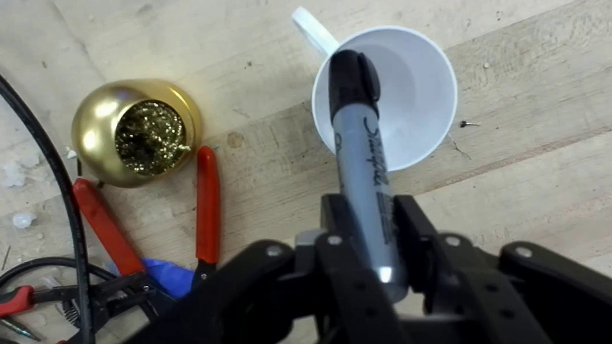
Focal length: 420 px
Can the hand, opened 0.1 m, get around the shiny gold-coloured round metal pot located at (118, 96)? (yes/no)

Yes.

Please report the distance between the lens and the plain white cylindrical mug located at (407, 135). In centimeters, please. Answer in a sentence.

From the lens, the plain white cylindrical mug located at (407, 135) is about 23.3 cm away.

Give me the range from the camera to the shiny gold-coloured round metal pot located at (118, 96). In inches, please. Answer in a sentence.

The shiny gold-coloured round metal pot located at (118, 96) is at a depth of 9.5 in.

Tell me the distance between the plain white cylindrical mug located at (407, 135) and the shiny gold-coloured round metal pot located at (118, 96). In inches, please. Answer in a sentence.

The Euclidean distance from the plain white cylindrical mug located at (407, 135) to the shiny gold-coloured round metal pot located at (118, 96) measures 6.5 in.

